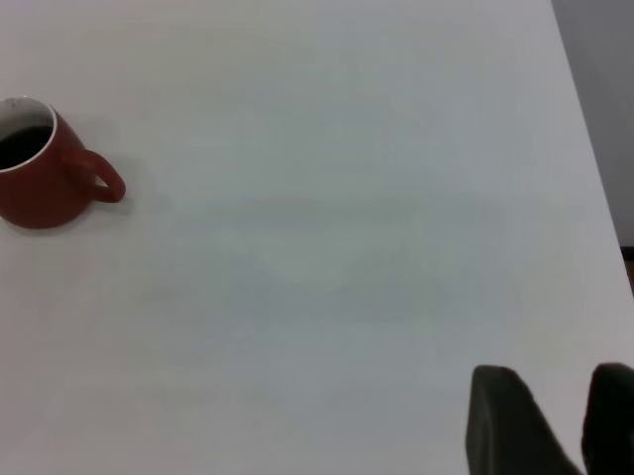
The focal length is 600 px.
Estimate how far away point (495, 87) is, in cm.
61.7
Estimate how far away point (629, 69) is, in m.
0.858
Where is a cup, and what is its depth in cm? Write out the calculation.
Position in the image: (45, 187)
Edges: (62, 118), (62, 225)
Size in pixels = 225 − 118 = 107 px
Physical size ≈ 9.4 cm
Distance from the camera = focal length × physical size / size in pixels = 600 × 9.4 / 107 = 52.7 cm
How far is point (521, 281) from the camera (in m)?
0.514
